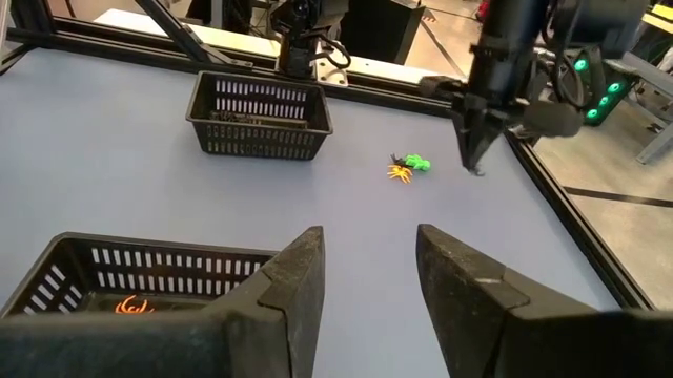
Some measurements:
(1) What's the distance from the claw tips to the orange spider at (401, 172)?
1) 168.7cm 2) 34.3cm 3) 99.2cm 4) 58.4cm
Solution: 2)
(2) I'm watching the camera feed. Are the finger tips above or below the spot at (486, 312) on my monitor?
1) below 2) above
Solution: 2)
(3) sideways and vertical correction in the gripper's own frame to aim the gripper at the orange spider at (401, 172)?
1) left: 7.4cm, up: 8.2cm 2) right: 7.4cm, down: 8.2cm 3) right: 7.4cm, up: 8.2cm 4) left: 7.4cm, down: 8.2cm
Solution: 2)
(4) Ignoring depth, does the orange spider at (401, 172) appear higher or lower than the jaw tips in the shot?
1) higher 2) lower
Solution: 1)
